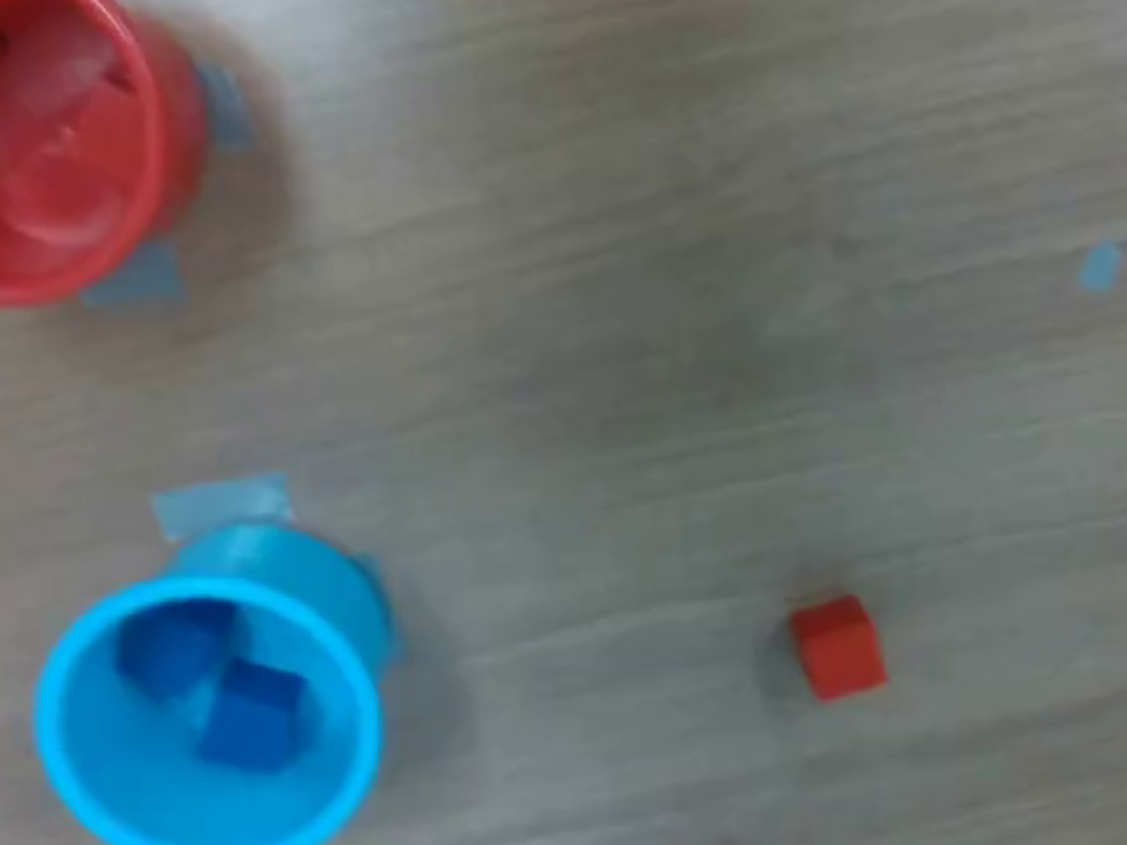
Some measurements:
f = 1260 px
Operator: Is pulling the red cup to the left in the photo a way to move it away from the small red cube at x=839, y=652?
Robot: yes
Operator: Starting at the blue cube at x=254, y=715 in the picture, which direction, left or right, leads horizontally to the small red cube at x=839, y=652?
Robot: right
Operator: If something struck the red cup on its right as seen in the photo, would the red cup move toward the edge or the middle of the frame?
Robot: the edge
